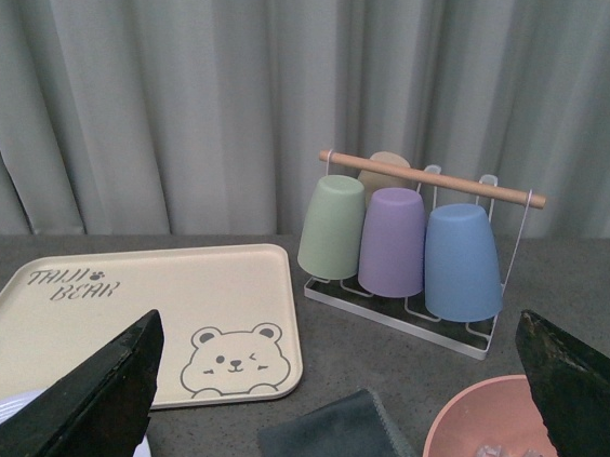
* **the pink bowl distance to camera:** 34.1cm.
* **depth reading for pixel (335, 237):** 48.0cm.
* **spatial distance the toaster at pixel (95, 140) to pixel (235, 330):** No toaster visible.
